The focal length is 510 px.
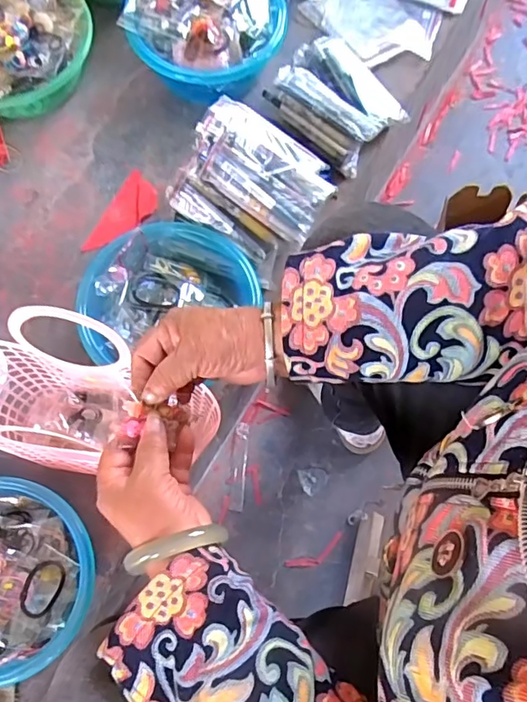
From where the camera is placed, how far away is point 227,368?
1.272 feet

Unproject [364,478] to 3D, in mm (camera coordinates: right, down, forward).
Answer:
(169, 220, 824)

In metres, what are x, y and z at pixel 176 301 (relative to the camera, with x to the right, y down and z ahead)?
(-0.111, -0.052, 0.688)

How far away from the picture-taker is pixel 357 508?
807 millimetres

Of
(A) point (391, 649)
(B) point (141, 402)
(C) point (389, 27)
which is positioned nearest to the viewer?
(A) point (391, 649)

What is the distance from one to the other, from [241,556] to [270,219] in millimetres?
491

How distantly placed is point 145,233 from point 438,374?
17.67 inches

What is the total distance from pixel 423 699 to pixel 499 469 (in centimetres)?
11.2

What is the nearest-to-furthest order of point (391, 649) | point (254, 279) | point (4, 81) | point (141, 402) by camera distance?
point (391, 649), point (141, 402), point (254, 279), point (4, 81)

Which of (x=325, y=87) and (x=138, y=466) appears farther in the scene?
(x=325, y=87)

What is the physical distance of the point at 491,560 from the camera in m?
0.21

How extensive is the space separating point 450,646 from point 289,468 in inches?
25.57

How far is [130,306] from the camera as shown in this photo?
0.69 meters

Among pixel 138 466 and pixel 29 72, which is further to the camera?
pixel 29 72

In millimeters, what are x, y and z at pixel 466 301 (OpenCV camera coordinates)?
(135, -27, 357)

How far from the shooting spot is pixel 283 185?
2.310ft

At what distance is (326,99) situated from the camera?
81.4cm

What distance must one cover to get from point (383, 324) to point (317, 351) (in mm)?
49

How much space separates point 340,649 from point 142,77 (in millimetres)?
859

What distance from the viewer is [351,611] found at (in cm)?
42.3

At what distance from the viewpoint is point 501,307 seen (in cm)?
35.3

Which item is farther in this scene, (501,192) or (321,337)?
(501,192)

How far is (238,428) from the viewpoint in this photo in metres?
0.86
